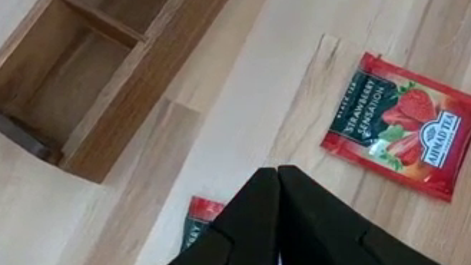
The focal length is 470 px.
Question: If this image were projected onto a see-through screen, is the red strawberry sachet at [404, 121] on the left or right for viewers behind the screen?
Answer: Left.

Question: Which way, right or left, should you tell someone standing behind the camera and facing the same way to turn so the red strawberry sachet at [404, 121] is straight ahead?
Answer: Right.

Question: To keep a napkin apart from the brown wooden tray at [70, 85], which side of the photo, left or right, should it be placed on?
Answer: Right.

